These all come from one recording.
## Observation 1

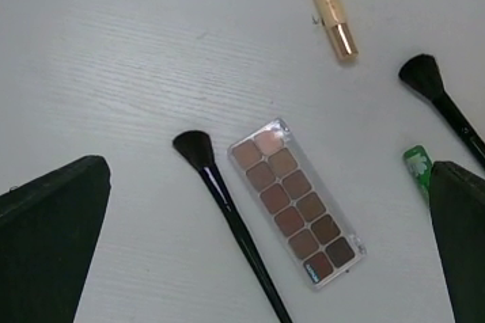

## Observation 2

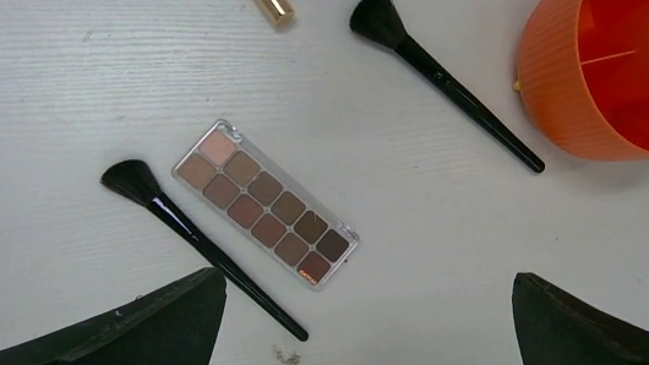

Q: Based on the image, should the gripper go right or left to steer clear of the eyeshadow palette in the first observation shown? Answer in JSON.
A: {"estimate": "left"}
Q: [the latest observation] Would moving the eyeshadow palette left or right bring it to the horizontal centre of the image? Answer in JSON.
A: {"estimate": "right"}
